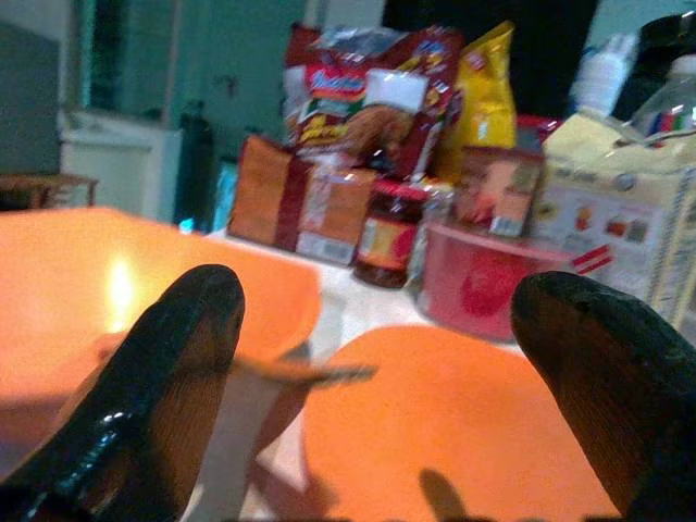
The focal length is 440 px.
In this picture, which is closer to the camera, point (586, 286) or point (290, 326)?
point (586, 286)

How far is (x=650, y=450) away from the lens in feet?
0.21

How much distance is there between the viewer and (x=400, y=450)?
0.19m

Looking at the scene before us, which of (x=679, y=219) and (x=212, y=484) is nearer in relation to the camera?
(x=212, y=484)

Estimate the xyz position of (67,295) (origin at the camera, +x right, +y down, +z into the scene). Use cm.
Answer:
(-15.0, 2.2, 23.4)

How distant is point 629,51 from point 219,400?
761 millimetres

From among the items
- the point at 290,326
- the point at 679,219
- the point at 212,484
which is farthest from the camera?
the point at 679,219

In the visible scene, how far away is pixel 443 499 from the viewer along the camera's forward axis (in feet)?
0.55

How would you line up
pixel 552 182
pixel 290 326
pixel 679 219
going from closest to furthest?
1. pixel 290 326
2. pixel 679 219
3. pixel 552 182

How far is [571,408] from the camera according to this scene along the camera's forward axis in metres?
0.08

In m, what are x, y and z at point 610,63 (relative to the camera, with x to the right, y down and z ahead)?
(0.372, -0.271, 0.624)

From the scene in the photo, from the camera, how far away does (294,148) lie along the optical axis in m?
0.51

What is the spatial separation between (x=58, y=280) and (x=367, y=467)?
18.7cm

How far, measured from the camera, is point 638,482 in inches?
2.62

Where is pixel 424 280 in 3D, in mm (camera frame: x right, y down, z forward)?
(71, 23, 412)

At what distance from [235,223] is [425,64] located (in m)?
0.28

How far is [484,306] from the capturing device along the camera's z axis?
0.37 m

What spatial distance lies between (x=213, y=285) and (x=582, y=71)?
0.71m

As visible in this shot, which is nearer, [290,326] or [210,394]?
[210,394]

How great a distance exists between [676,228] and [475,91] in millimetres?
239

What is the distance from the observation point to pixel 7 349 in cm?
19.9

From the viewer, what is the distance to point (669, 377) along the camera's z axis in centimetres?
6.1
